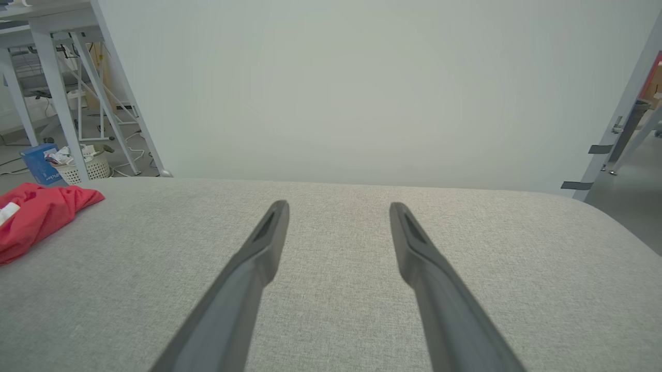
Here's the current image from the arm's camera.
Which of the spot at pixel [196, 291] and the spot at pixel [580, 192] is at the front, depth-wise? I'd say the spot at pixel [196, 291].
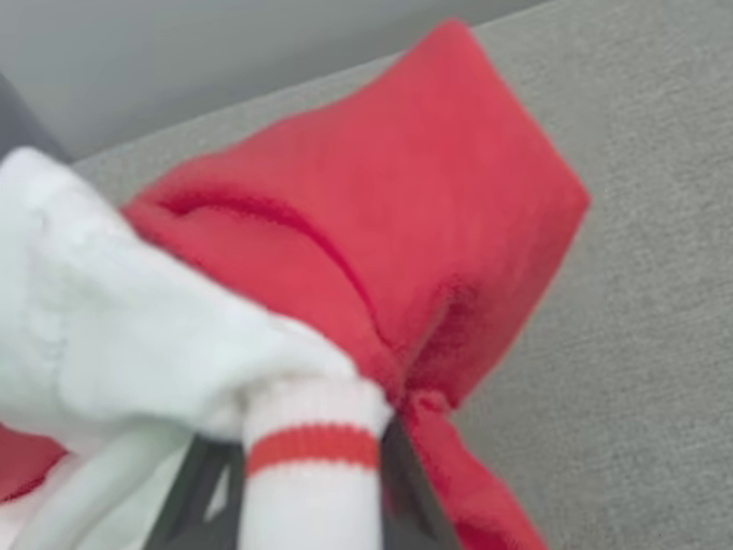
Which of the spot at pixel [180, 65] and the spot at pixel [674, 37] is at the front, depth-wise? I'd say the spot at pixel [674, 37].
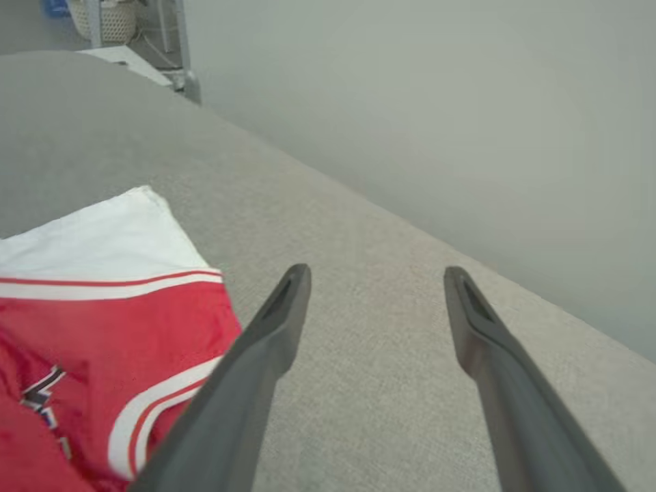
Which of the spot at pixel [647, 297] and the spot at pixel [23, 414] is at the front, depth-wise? I'd say the spot at pixel [23, 414].
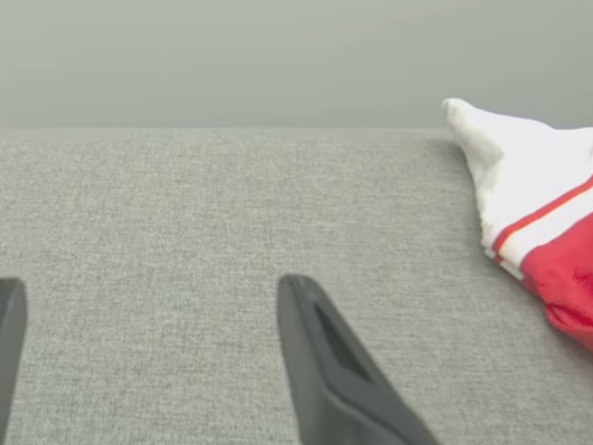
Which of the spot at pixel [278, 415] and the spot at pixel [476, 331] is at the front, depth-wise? I'd say the spot at pixel [278, 415].
